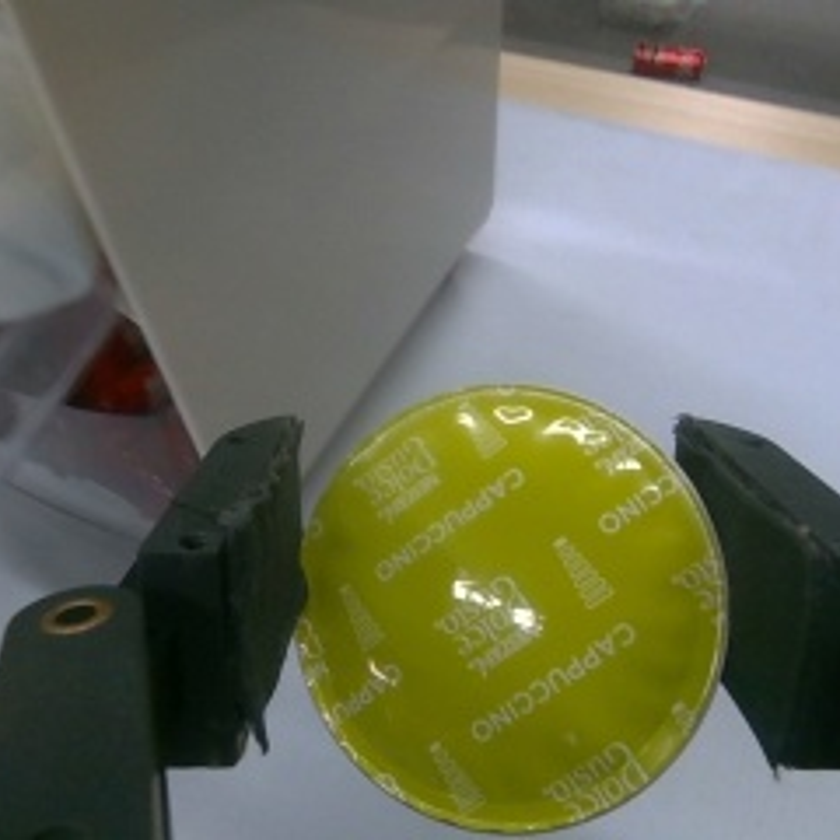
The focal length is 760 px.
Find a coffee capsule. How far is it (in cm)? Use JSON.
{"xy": [512, 607], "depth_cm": 8.2}
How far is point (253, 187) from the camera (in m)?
0.146
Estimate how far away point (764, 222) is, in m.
0.296
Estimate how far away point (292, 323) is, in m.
0.175
